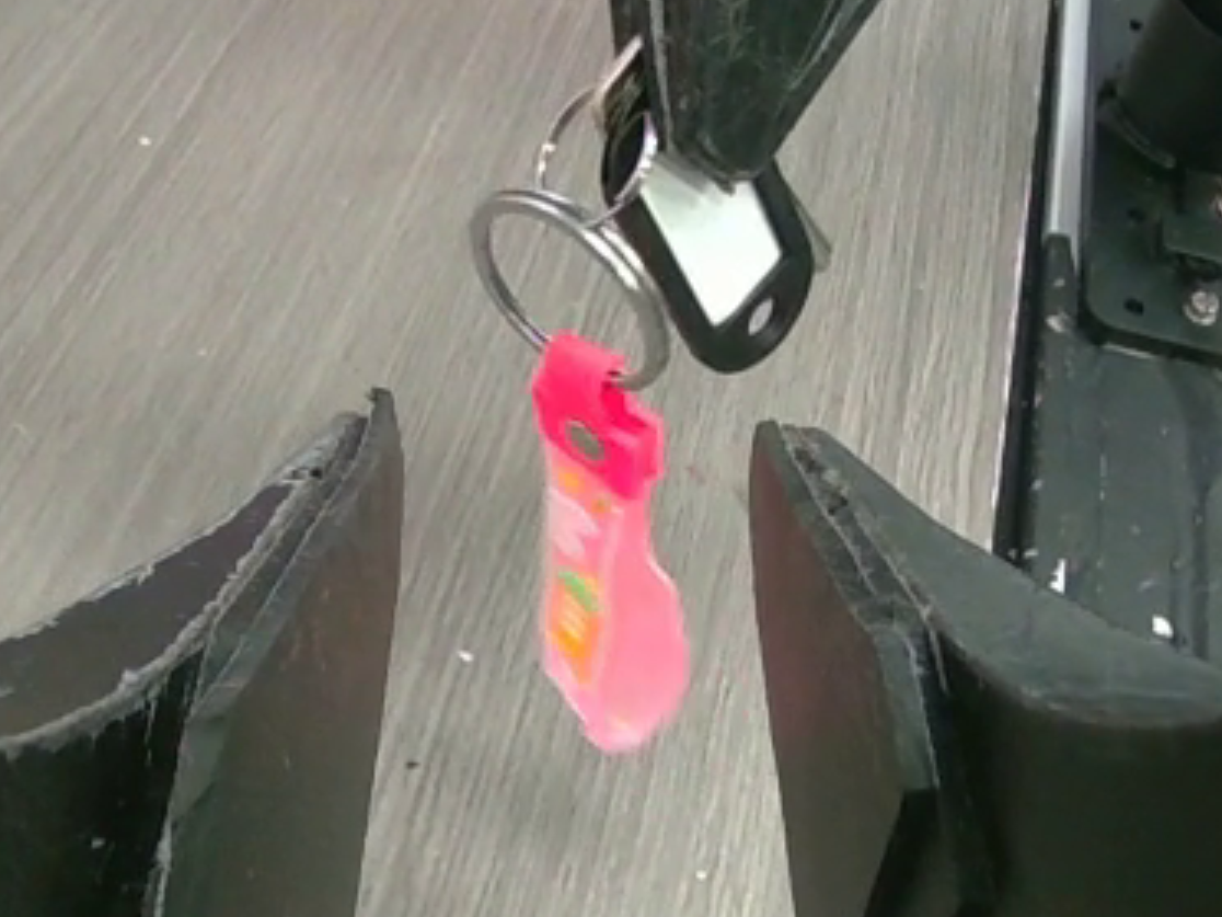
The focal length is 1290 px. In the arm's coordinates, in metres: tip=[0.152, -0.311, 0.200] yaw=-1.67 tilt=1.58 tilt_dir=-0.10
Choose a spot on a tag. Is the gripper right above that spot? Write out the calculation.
Tag: pixel (615, 652)
Going straight down, the gripper lands at: (560, 907)
Gap right in the picture ≈ 0.007 m
Gap up in the picture ≈ 0.010 m
Picture right, in the arm's axes = (cos(yaw), sin(yaw)) = (cos(-1.67), sin(-1.67)) = (-0.099, -0.995)
Picture up, in the arm's axes = (-sin(yaw), cos(yaw)) = (0.995, -0.099)
Move = gap right × picture right + gap up × picture up = 0.007 × (-0.099, -0.995) + 0.010 × (0.995, -0.099) = (0.009, -0.008) m
Target = tip + move = (0.152, -0.311) + (0.009, -0.008) = (0.161, -0.319) m
Length of the move = √(0.009² + (-0.008)²) = 0.012 m
Lined up (within 0.02 m)? 0.012 < 0.02, so yes
